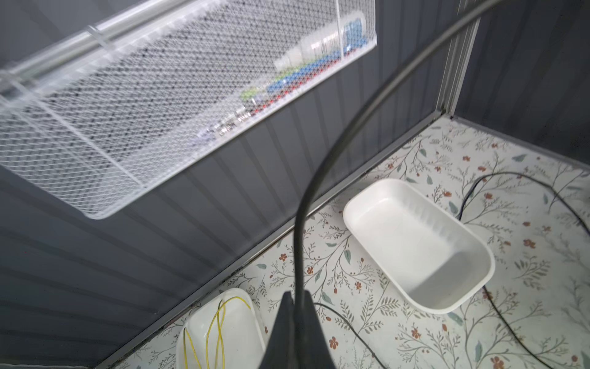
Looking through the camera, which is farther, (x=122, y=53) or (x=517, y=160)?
(x=517, y=160)

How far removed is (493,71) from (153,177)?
2.486 ft

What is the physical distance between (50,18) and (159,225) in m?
0.30

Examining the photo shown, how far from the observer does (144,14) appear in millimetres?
223

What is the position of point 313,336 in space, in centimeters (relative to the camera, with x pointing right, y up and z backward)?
(0.6, -4.7, -6.8)

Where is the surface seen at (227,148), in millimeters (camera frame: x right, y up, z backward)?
(-126, 62, -383)

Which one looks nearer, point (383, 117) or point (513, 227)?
point (513, 227)

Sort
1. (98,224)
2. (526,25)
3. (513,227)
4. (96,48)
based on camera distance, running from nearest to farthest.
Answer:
1. (96,48)
2. (98,224)
3. (513,227)
4. (526,25)

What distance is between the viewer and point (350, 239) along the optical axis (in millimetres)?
484

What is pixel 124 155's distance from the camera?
19.2cm

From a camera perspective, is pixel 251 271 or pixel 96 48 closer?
pixel 96 48

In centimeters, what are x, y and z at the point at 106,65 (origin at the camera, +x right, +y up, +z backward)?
(-20.5, 12.1, -22.5)

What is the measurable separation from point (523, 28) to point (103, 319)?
1068mm

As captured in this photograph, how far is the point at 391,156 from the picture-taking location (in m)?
0.59

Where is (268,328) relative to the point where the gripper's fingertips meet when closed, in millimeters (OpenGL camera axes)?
(-55, -226, -332)

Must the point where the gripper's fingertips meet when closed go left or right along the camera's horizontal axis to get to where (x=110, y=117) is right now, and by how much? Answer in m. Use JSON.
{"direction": "left", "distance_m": 0.152}

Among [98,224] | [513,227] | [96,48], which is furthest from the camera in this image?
[513,227]

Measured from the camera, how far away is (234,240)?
528 mm

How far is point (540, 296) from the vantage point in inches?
13.24

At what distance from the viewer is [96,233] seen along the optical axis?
1.135ft

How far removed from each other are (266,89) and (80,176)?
8.03 inches

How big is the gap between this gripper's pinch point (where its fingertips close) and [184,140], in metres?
0.19

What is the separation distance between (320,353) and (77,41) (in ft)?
1.07

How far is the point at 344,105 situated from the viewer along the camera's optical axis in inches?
18.46

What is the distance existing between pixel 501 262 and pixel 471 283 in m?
0.10

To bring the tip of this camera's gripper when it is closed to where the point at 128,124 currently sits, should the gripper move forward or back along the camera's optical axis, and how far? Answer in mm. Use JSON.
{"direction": "forward", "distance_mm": 87}

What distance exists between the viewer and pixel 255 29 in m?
0.25
